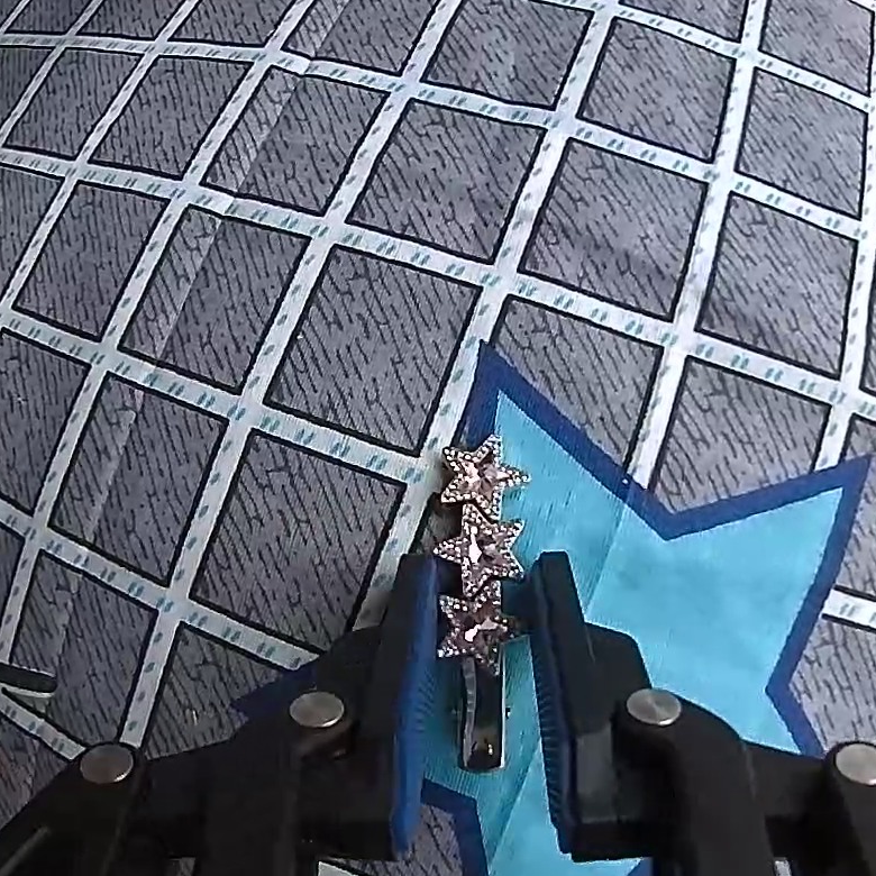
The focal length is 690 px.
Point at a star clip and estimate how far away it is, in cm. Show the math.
Position in the image: (481, 477)
Endpoints: (445, 461), (520, 487)
Size in the image = sqrt((520 - 445)^2 + (487 - 461)^2) = 79 px
True size ≈ 1.6 cm
Depth = focal length * true size / size in the image = 690 * 1.6 / 79 = 14.0 cm
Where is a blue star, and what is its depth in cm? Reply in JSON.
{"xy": [718, 589], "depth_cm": 13.6}
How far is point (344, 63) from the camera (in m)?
0.173
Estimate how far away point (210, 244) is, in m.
0.162
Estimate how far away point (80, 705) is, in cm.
13.8
